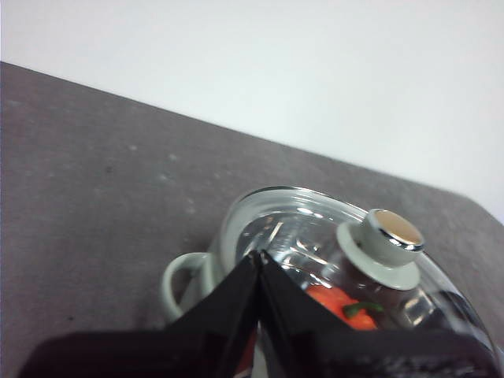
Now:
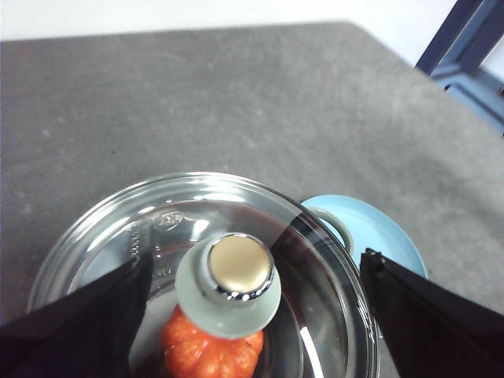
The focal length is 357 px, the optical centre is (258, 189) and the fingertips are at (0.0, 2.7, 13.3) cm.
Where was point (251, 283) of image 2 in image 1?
[407, 239]
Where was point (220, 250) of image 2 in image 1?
[382, 215]
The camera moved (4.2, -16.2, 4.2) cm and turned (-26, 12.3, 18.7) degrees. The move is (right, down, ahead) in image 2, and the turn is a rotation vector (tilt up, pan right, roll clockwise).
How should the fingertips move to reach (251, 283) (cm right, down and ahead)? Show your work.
In image 1: (407, 239)
Lens distortion: small
With the camera's turn undone = (407, 239) rotated by (26, -12.3, -18.7) degrees = (311, 38)
Parallax in y = 38 − 283 = -245 px
Pixels from centre = 38 − 189 = -151 px
Depth = (focal length × move down − pixels from centre × move ahead) ÷ parallax = (357 × (-16.2) − (-151) × 4.2) ÷ (-245) = (-5783.4 − (-634.2)) ÷ (-245) = -5149.2 ÷ (-245) = 21.0 cm
Right of the camera = (x − centre x) × depth ÷ focal length = (251 − 258) × 21.0 ÷ 357 = -0.4 cm
Down from the camera = (y − centre y) × depth ÷ focal length = (283 − 189) × 21.0 ÷ 357 = 5.5 cm
Offset = (right, down, depth) − fingertips = (-0.4, 5.5, 21.0) − (0.0, 2.7, 13.3) = (-0.4, 2.8, 7.7) cm
If I closed now, would that point be between the fingertips? no
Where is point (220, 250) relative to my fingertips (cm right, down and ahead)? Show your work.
In image 1: (382, 215)
Lens distortion: small
With the camera's turn undone = (382, 215) rotated by (26, -12.3, -18.7) degrees = (283, 19)
Parallax in y = 19 − 250 = -231 px
Pixels from centre = 19 − 189 = -170 px
Depth = (focal length × move down − pixels from centre × move ahead) ÷ parallax = (357 × (-16.2) − (-170) × 4.2) ÷ (-231) = (-5783.4 − (-714)) ÷ (-231) = -5069.4 ÷ (-231) = 21.9 cm
Right of the camera = (x − centre x) × depth ÷ focal length = (220 − 258) × 21.9 ÷ 357 = -2.3 cm
Down from the camera = (y − centre y) × depth ÷ focal length = (250 − 189) × 21.9 ÷ 357 = 3.7 cm
Offset = (right, down, depth) − fingertips = (-2.3, 3.7, 21.9) − (0.0, 2.7, 13.3) = (-2.3, 1.0, 8.6) cm
If I closed now, would that point be between the fingertips? no
